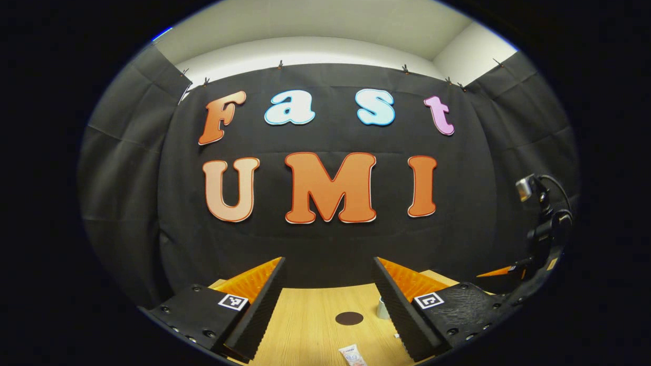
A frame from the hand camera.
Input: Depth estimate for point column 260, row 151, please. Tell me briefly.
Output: The distance between the lens and point column 260, row 151 is 29.0 in.
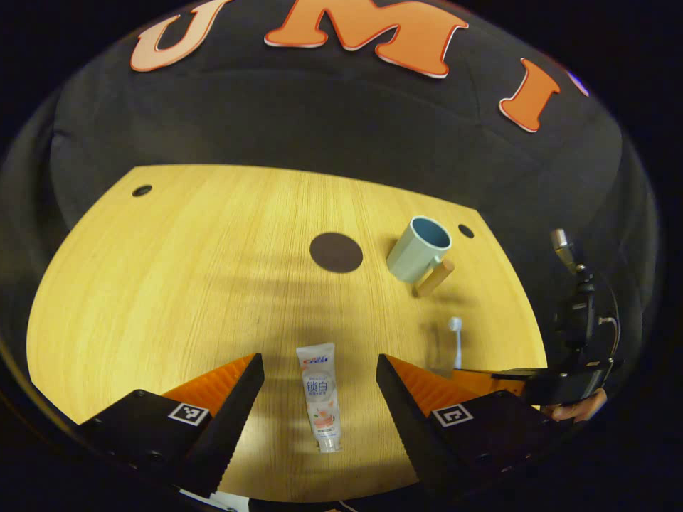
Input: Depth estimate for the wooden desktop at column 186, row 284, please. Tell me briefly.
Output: The distance between the lens and the wooden desktop at column 186, row 284 is 11.9 in.
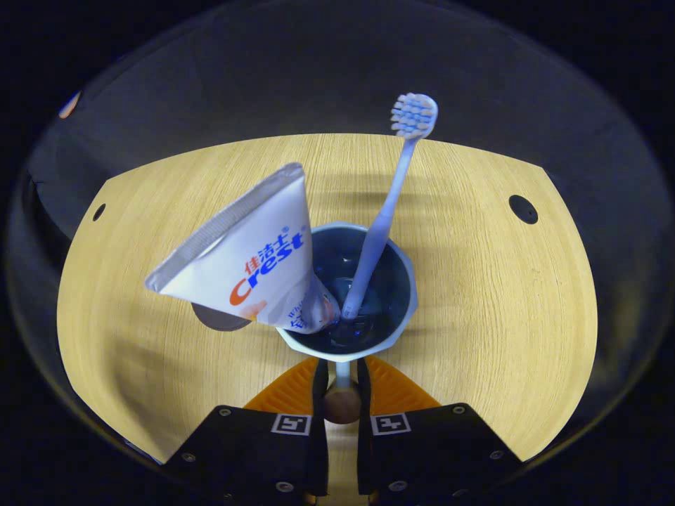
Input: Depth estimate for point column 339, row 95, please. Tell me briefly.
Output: The distance between the lens and point column 339, row 95 is 9.2 in.
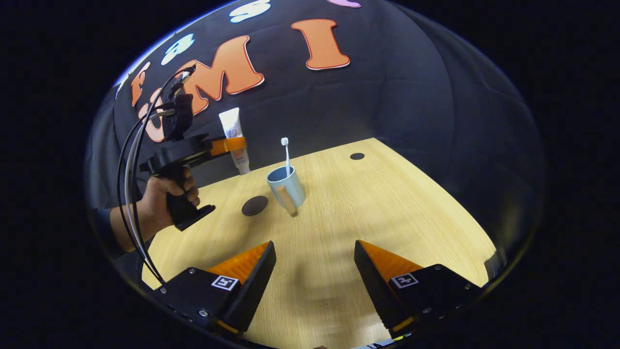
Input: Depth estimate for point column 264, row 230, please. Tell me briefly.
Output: The distance between the lens and point column 264, row 230 is 13.6 in.
